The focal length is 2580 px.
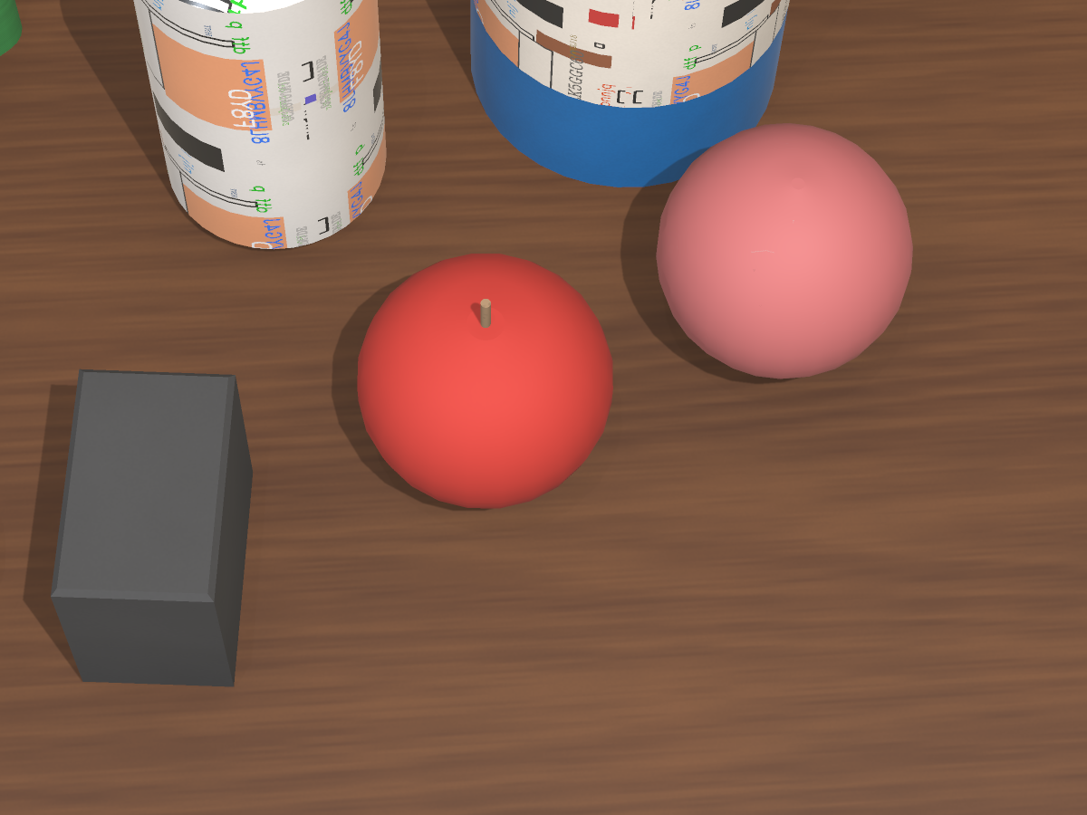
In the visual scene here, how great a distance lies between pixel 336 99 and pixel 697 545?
0.487 ft

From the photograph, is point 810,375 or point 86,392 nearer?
point 86,392

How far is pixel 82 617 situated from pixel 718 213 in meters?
0.19

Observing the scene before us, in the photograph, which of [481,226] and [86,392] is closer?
[86,392]

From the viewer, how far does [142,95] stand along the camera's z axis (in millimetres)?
732

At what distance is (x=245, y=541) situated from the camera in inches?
26.20

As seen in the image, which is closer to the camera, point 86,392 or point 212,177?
point 86,392

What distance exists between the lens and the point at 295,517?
2.207ft

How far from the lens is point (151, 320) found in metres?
0.70

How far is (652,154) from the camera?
0.71m

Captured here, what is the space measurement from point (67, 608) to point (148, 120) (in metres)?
0.18

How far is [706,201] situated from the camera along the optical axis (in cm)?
65.1

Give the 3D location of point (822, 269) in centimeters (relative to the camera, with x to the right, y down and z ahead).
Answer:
(6.9, -3.4, 64.2)

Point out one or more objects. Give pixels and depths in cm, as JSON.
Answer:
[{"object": "ball", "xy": [784, 251], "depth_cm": 64.1}]

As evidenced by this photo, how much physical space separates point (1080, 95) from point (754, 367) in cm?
14.8

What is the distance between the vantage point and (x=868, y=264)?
647 millimetres

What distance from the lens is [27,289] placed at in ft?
2.30

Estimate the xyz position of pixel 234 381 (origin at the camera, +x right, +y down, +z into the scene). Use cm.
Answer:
(-7.5, -0.6, 62.7)
